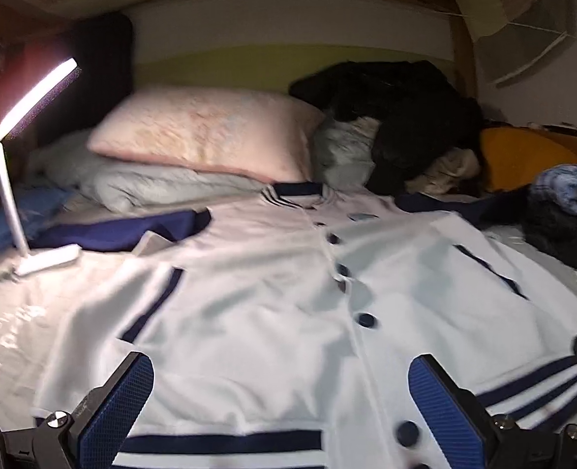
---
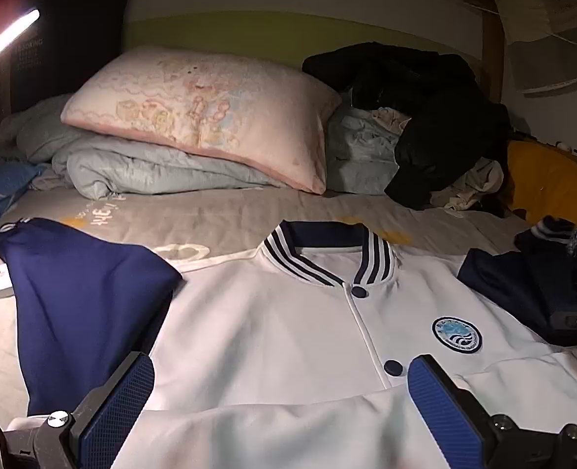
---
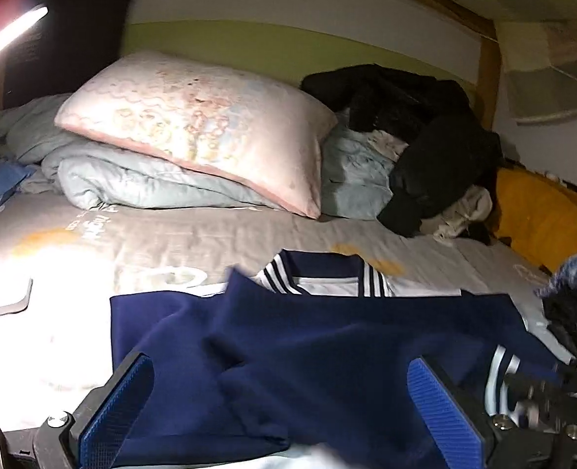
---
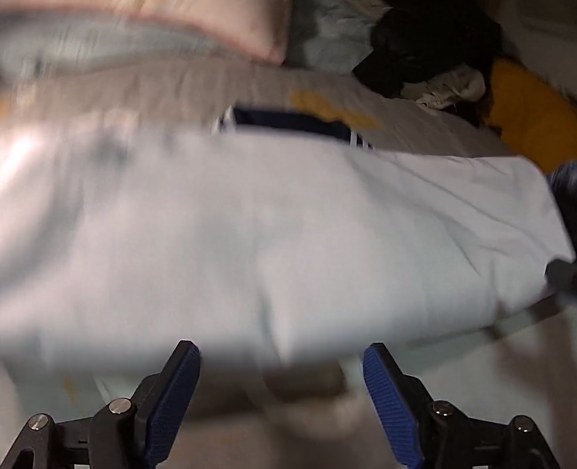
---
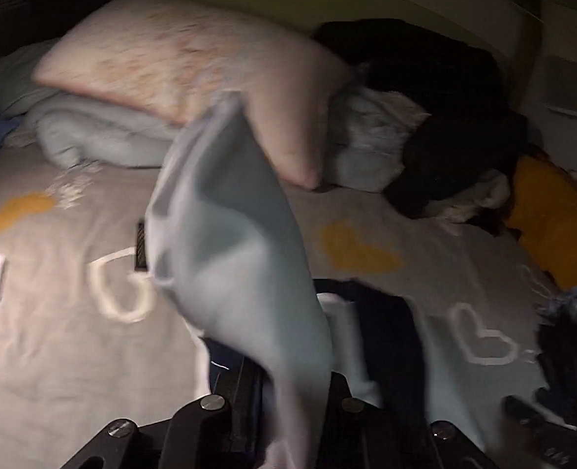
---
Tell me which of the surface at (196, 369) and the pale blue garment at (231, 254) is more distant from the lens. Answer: the surface at (196, 369)
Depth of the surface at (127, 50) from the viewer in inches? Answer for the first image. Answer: approximately 37.1 inches
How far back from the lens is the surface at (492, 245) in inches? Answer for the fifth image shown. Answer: approximately 24.2 inches
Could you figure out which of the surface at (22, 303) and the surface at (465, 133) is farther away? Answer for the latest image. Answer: the surface at (465, 133)
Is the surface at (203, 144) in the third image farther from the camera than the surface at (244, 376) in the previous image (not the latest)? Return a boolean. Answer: true
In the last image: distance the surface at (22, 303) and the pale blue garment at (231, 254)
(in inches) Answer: approximately 13.2 inches
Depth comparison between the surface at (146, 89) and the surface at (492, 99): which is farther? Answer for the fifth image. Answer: the surface at (492, 99)
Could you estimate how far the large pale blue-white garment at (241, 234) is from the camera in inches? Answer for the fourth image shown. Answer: approximately 6.3 inches
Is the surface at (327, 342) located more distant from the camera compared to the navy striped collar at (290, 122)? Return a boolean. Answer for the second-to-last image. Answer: false
